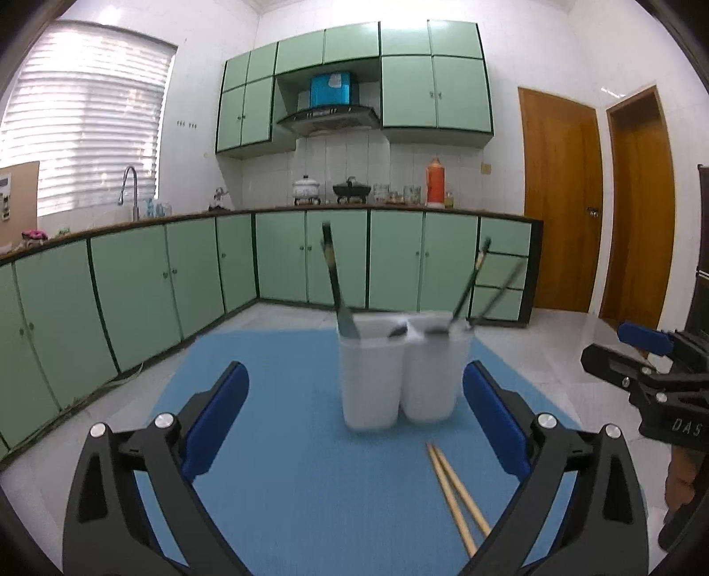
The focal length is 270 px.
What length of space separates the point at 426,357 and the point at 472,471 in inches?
5.32

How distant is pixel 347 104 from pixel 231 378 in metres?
2.012

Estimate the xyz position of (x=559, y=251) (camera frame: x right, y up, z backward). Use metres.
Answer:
(1.752, 0.356, -1.879)

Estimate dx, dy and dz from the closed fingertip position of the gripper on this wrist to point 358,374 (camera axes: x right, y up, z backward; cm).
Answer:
(0.2, -4.5, -12.9)

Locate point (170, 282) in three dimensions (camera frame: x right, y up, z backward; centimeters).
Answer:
(-101.3, 5.5, -123.7)

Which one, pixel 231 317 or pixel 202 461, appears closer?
pixel 202 461

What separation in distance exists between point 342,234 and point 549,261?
5.803 feet

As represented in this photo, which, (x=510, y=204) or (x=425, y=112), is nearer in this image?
(x=425, y=112)

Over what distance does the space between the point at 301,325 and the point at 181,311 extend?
782mm

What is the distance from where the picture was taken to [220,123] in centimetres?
188.8

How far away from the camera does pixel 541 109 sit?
1.536 metres

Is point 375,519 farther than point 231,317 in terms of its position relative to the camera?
No

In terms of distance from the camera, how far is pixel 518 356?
133.4cm

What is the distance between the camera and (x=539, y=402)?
30.4 cm

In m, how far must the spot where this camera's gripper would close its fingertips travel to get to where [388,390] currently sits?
0.161

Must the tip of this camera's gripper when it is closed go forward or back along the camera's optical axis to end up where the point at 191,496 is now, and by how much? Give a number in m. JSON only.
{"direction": "back", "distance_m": 0.090}

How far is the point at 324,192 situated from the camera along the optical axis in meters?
2.266

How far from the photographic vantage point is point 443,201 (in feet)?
5.405

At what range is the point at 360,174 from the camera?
214.5 cm

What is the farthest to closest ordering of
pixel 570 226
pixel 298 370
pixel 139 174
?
pixel 570 226 → pixel 139 174 → pixel 298 370

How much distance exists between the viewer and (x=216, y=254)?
1606 mm

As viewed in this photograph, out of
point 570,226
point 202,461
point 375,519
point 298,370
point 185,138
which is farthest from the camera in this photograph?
point 570,226

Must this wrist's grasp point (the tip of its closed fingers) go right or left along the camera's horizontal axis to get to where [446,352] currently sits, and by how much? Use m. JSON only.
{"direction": "right", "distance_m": 0.091}

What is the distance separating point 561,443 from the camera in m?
0.053

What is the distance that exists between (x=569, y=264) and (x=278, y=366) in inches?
98.90

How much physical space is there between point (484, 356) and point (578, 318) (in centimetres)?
216.3

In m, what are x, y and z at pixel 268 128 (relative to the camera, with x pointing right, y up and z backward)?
(-0.698, 1.305, -1.805)
